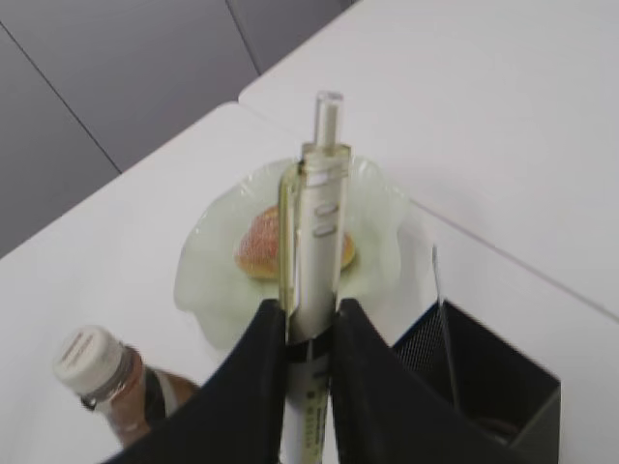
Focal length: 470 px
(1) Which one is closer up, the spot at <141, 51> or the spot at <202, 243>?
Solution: the spot at <202, 243>
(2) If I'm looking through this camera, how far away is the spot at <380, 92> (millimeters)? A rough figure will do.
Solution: 630mm
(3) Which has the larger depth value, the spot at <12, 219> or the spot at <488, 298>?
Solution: the spot at <12, 219>
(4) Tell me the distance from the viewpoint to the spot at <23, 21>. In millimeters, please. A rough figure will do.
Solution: 928mm
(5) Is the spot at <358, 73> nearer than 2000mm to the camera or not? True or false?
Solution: true
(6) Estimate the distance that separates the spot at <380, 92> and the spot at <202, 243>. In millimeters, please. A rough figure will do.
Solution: 320mm
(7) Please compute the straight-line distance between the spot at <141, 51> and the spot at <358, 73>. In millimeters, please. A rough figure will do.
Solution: 602mm
